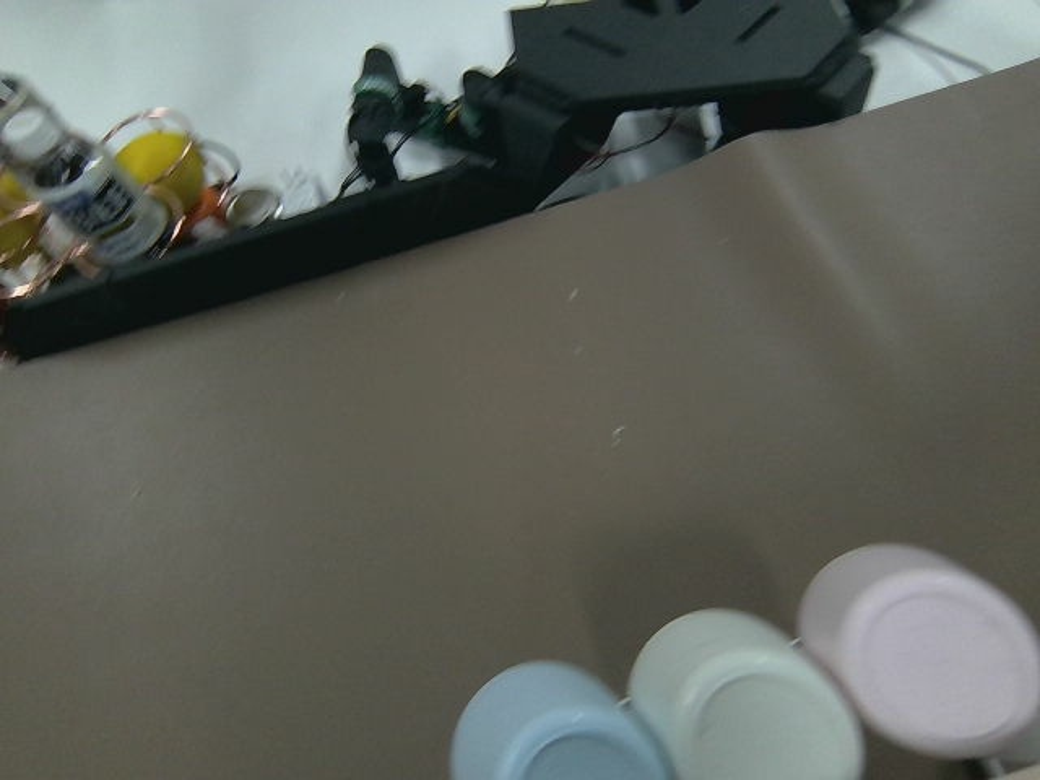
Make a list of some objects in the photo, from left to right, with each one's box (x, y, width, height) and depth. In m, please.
- small glass bottle: [0, 106, 171, 159], 0.502 m
- black plastic tray: [3, 162, 533, 199], 0.521 m
- pink cup: [798, 544, 242, 215], 0.230 m

